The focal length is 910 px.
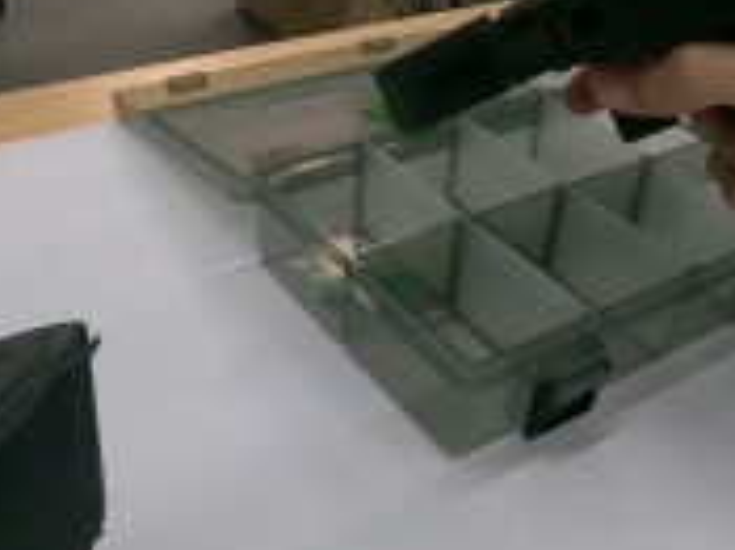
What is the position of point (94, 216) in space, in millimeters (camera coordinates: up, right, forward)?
(24, -112, 377)

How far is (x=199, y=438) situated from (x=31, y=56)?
1.82m

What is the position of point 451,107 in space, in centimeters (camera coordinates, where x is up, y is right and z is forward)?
(5.2, 2.6, 28.8)

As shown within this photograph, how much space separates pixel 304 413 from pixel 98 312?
8.9 centimetres

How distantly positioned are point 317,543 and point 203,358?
0.09 m

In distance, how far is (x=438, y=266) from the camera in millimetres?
321

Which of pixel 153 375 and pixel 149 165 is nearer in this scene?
pixel 153 375

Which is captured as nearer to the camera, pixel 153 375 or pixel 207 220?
pixel 153 375

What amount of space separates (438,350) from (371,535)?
0.183ft

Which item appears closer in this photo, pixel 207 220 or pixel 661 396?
pixel 661 396

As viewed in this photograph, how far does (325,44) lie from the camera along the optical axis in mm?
584

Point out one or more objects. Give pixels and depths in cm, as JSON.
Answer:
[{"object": "organizer box", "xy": [501, 258], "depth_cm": 30.3}]

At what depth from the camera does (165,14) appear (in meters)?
2.15

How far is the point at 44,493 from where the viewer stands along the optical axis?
3.34 inches

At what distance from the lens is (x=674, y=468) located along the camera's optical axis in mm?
281

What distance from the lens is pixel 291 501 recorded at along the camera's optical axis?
263 mm

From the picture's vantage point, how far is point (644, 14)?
0.23m

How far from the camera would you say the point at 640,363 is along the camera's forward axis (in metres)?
0.32
